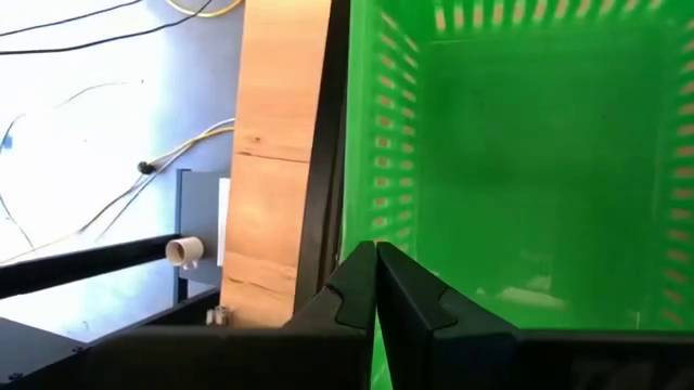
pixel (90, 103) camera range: 1599 millimeters
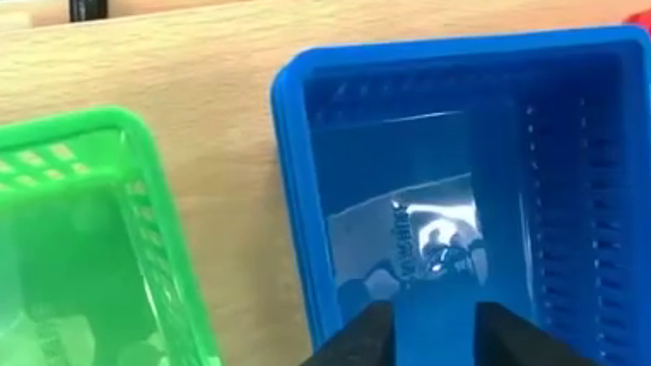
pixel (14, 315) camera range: 179 millimeters
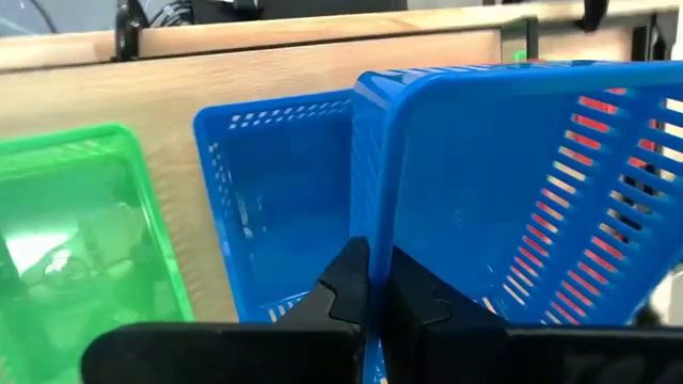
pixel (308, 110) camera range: 199 millimeters
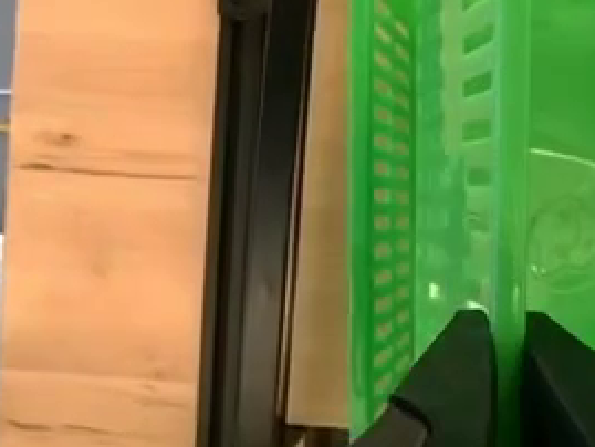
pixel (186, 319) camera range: 403 millimeters
